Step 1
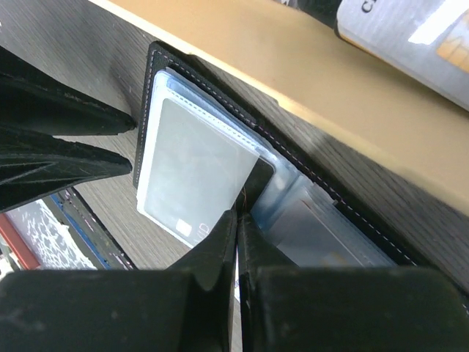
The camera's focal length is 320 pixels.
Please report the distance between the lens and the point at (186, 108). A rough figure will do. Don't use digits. thirteen centimetres
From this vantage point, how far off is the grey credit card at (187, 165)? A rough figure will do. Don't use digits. fifteen centimetres
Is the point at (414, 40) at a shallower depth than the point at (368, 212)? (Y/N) Y
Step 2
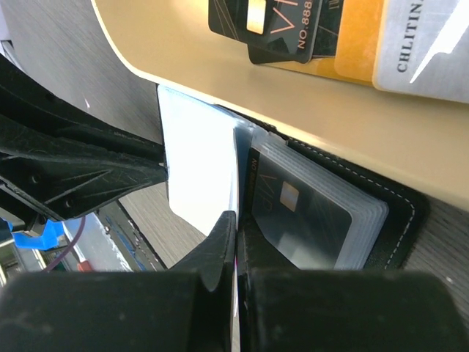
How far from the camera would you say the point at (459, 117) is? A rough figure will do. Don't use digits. seven centimetres
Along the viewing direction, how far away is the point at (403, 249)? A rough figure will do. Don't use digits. ten centimetres
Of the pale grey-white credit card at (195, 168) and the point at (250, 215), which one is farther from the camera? the pale grey-white credit card at (195, 168)
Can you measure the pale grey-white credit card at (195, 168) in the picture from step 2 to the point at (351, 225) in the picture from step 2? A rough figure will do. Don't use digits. ten centimetres
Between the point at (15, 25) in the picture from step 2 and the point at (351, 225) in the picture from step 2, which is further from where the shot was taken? the point at (15, 25) in the picture from step 2
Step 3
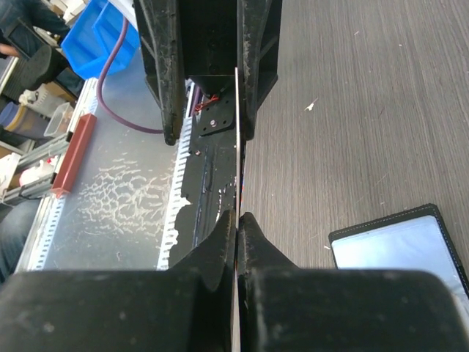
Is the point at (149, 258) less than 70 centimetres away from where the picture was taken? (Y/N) Y
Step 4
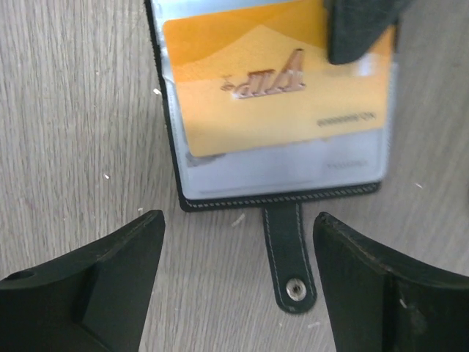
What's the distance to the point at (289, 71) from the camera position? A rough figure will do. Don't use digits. twelve centimetres
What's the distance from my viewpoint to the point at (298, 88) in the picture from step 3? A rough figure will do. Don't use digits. forty-five centimetres
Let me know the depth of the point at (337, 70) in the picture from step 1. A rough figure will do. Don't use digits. seven centimetres
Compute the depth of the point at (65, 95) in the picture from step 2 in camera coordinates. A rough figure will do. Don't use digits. forty centimetres
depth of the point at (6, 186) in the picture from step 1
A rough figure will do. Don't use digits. seventeen centimetres
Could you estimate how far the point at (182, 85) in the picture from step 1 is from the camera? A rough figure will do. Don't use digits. thirteen centimetres
